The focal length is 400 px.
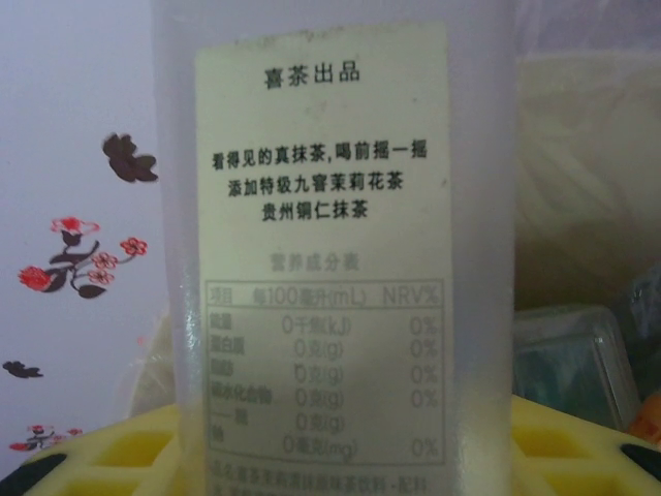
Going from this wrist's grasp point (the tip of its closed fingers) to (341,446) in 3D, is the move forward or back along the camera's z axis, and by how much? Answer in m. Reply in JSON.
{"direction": "back", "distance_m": 0.037}

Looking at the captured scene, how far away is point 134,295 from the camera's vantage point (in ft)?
1.254

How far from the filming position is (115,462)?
6.7cm

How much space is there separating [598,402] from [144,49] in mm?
286

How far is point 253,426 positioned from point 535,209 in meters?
0.218

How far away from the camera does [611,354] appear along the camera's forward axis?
156 mm

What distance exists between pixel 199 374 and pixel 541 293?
0.928 ft

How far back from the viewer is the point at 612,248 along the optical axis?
215 millimetres

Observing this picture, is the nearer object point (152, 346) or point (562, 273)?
point (152, 346)

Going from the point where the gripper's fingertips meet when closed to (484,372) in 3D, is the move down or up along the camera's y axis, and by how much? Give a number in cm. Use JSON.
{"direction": "up", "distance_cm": 1.8}

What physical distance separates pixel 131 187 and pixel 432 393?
0.298 m

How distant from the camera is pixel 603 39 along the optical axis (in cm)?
14.1

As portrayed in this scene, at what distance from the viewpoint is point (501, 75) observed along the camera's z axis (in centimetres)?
5.7

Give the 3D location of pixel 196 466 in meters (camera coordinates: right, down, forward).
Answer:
(-0.022, 0.034, 0.063)

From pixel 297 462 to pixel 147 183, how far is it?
284 mm

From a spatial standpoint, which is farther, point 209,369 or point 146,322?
point 146,322

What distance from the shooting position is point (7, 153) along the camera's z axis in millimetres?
265

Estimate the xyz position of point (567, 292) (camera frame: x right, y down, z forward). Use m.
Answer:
(0.160, 0.030, 0.273)

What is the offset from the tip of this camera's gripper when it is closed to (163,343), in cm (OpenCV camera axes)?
(-8.6, 1.1, 10.6)

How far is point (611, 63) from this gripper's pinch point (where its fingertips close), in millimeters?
147

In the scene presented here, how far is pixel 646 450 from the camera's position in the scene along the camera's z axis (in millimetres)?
61

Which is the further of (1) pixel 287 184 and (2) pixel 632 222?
(2) pixel 632 222

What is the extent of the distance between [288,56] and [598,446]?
2.96 inches

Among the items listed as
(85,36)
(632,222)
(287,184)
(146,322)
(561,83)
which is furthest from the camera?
(146,322)

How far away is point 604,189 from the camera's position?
18.8cm

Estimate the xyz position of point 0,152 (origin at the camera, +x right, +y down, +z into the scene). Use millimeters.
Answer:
(-221, -64, 264)

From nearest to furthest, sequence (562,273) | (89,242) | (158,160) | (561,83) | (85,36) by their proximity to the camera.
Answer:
(561,83) < (85,36) < (562,273) < (158,160) < (89,242)
